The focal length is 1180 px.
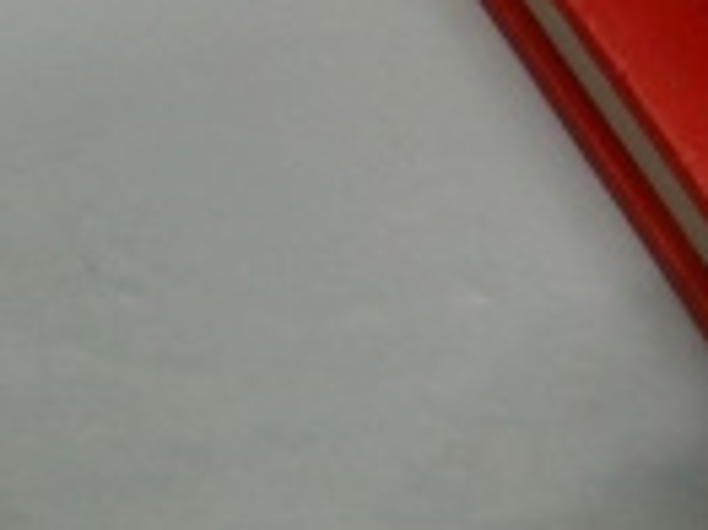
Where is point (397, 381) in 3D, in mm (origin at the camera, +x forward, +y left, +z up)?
(110, -3, -11)

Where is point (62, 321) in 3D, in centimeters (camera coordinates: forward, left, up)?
(10.8, 2.8, -0.5)

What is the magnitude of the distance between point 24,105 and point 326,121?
3.1 cm

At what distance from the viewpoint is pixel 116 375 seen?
106 mm

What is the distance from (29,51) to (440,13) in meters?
0.045

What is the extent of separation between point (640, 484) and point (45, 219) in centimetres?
6.0

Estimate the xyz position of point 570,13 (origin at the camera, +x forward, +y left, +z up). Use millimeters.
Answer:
(119, -21, 25)

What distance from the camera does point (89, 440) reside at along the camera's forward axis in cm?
10.3

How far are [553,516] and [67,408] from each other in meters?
0.044

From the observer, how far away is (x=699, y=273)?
0.115 metres

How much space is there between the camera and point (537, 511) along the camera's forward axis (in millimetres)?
106

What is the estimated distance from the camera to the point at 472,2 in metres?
0.132

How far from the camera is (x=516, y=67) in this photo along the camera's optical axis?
5.05 inches

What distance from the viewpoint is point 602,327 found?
115 mm

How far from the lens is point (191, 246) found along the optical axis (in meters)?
0.113

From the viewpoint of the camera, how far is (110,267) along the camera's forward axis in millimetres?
111
